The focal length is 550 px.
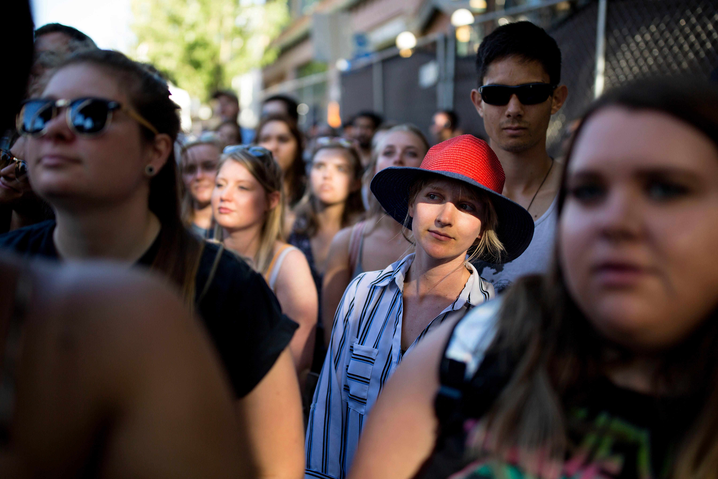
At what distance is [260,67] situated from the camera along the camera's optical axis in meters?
24.1

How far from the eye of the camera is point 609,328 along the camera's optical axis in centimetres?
106

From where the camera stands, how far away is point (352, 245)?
12.6 feet

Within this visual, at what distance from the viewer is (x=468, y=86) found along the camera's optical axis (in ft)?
24.5

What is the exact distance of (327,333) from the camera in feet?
11.8

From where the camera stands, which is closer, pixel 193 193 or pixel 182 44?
pixel 193 193

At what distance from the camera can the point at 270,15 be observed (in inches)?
738

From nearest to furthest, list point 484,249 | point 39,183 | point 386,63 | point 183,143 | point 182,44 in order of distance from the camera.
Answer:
point 39,183
point 183,143
point 484,249
point 386,63
point 182,44

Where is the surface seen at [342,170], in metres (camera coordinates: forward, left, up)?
(4.84, 0.15, 0.60)

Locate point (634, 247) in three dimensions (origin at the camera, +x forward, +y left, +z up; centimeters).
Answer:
(104, -51, -1)

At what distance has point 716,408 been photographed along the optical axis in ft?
3.49

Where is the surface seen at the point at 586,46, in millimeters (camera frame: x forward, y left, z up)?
(5496, -2253, 1912)

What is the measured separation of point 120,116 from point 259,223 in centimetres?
212

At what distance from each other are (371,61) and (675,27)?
21.6 feet

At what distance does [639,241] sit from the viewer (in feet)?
3.40

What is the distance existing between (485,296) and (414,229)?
0.44m

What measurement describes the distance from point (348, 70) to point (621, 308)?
454 inches

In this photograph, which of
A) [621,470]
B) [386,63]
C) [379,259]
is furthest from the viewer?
[386,63]

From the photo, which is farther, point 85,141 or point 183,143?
point 183,143

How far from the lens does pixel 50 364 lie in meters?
0.80

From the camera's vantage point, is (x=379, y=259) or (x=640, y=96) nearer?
(x=640, y=96)

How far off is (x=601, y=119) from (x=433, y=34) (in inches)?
577

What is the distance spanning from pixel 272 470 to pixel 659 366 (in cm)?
110
